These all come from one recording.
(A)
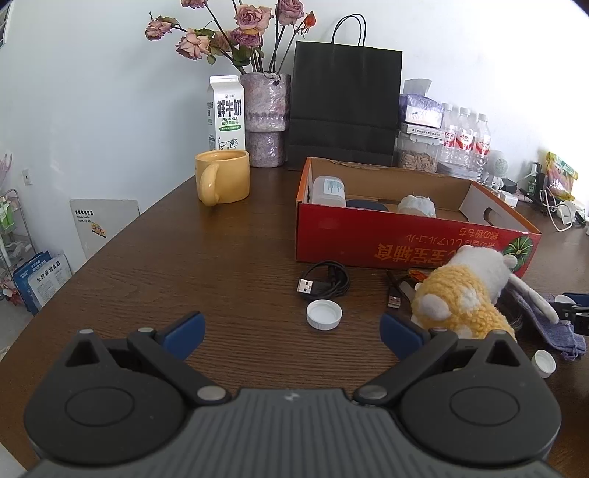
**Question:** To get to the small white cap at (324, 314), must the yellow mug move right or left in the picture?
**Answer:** Right.

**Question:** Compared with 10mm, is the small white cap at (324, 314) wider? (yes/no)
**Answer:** Yes.

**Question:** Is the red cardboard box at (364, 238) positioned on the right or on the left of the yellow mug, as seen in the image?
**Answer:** Right.

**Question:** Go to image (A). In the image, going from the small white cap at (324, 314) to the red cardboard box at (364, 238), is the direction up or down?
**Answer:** Up.

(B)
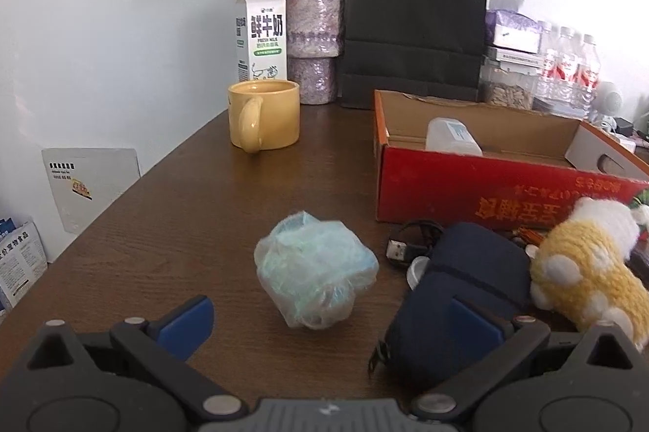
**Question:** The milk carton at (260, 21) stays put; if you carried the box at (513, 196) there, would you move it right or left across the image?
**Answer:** Left.

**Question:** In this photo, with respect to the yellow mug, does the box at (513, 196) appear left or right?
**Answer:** Right.

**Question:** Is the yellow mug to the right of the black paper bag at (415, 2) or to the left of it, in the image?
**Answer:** Left.

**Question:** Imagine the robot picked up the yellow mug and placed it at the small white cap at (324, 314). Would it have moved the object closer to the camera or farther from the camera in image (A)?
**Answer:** Closer.

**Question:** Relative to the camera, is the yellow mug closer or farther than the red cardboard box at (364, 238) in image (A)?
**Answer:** Farther.

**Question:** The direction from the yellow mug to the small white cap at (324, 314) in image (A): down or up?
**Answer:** Down.

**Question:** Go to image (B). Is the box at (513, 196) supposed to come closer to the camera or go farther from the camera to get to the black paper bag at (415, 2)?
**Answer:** Farther.

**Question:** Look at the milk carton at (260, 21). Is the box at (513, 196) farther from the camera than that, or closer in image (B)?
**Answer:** Closer.

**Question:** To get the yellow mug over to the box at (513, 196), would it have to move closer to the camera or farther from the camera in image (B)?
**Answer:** Closer.

